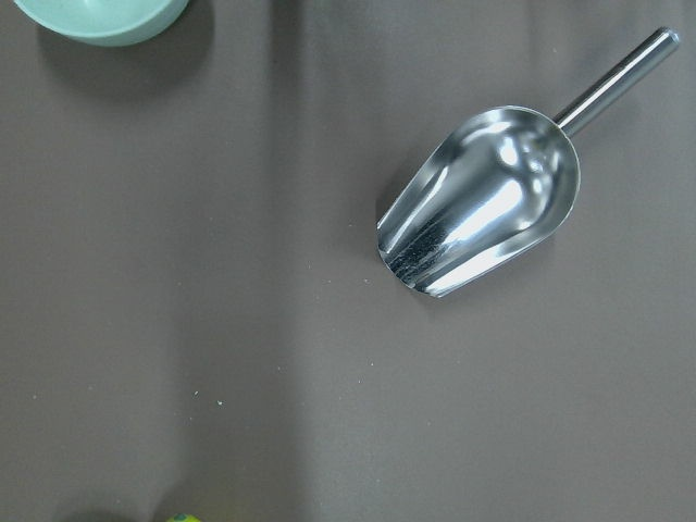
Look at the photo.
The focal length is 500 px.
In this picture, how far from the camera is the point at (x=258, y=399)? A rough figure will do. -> 15 inches.
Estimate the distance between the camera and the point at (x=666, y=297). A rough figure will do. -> 15 inches.
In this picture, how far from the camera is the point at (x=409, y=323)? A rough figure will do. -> 15 inches.
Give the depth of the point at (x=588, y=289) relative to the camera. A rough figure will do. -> 15 inches.
